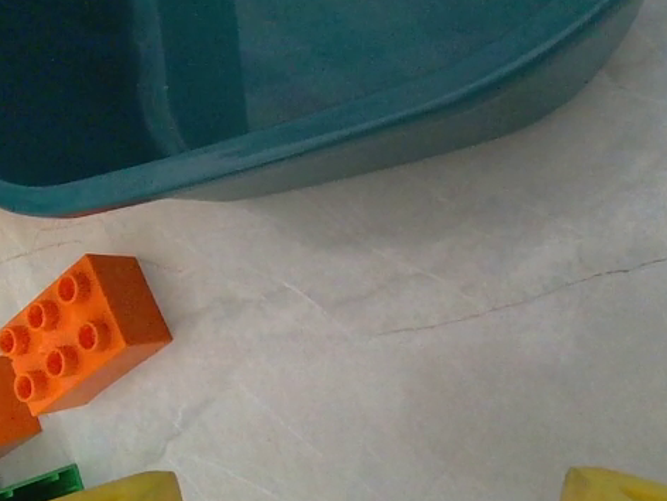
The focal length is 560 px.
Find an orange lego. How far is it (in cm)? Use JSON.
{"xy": [92, 326], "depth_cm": 15.8}
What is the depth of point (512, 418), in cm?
13.4
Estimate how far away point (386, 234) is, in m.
0.15
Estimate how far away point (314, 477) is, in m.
0.16
